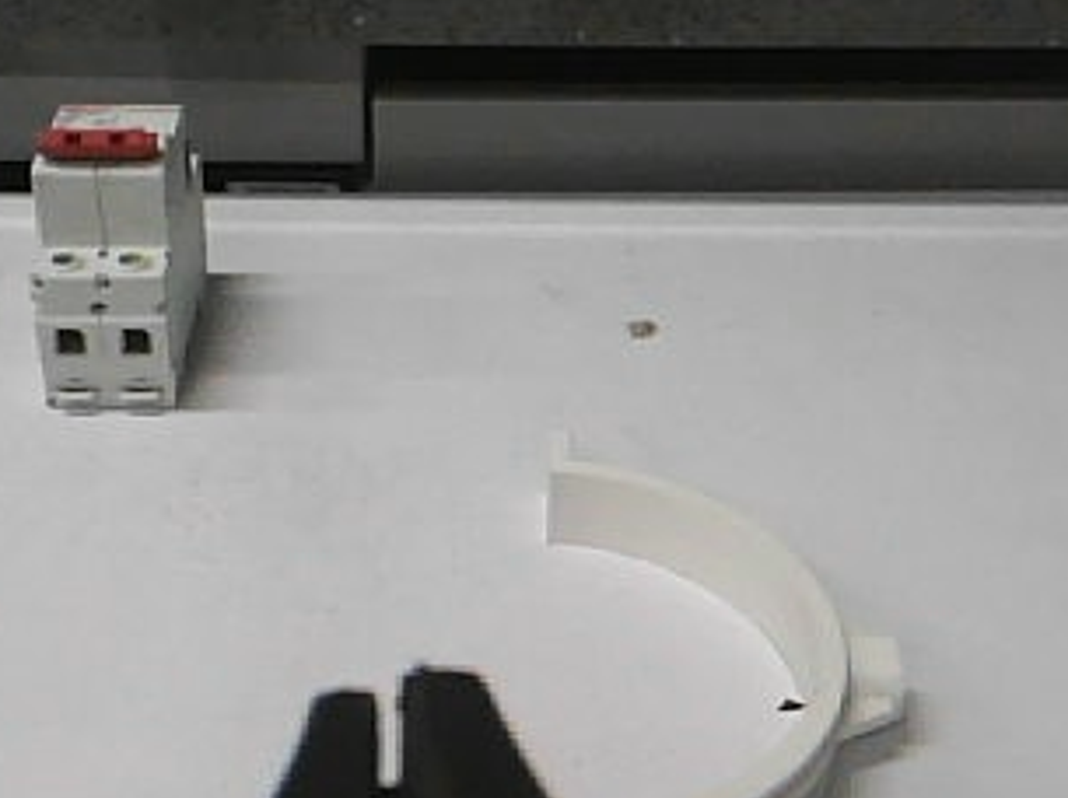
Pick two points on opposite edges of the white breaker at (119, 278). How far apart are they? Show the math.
Actual size: about 8.1 cm
Opposite edges: (119, 106), (119, 407)
Size in the image = 407 - 106 = 301 px
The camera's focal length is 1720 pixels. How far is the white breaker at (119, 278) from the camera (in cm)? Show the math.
Distance from the camera = focal length * actual size / size in the image = 1720 * 8.1 / 301 = 46.3 cm
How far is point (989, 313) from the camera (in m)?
0.510
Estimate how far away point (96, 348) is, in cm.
45.8
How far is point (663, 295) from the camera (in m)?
0.523
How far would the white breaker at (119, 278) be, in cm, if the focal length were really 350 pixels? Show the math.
Distance from the camera = focal length * actual size / size in the image = 350 * 8.1 / 301 = 9.4 cm
